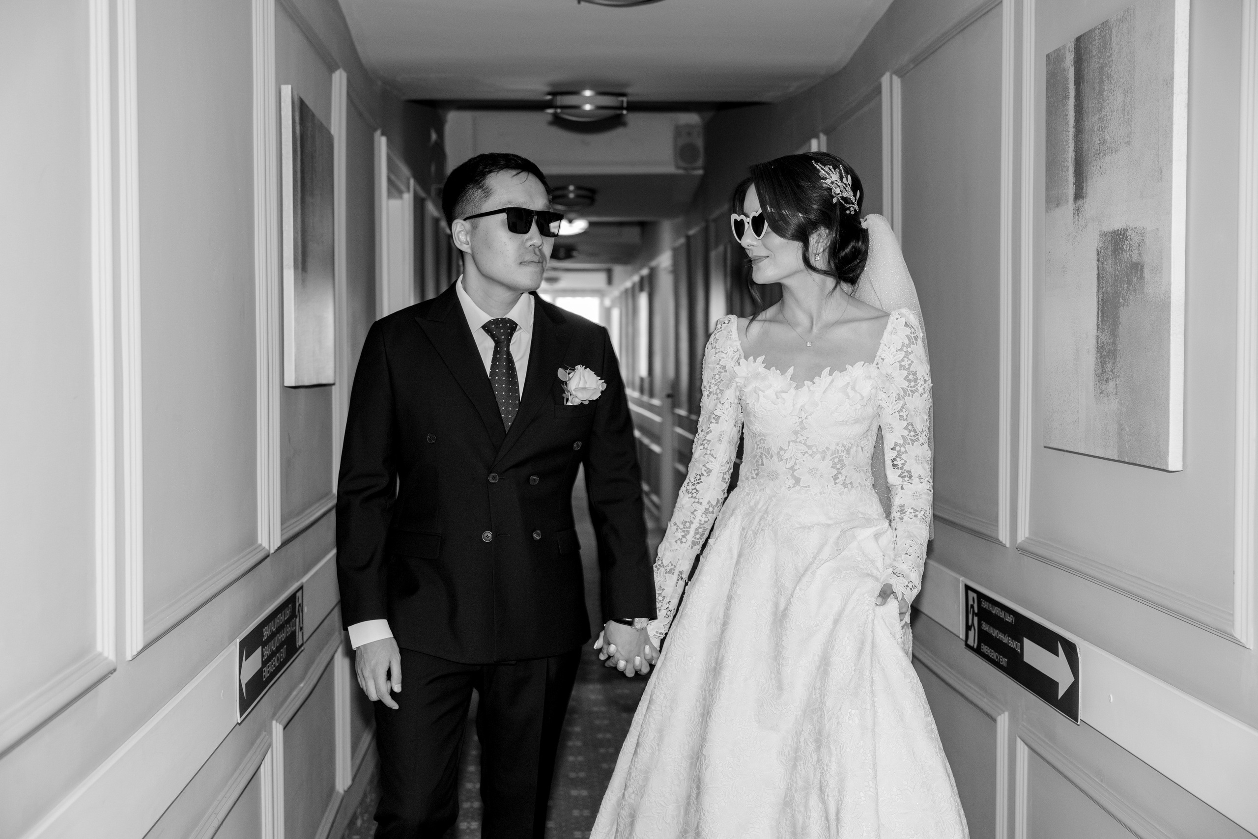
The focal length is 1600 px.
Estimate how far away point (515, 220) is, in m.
2.832
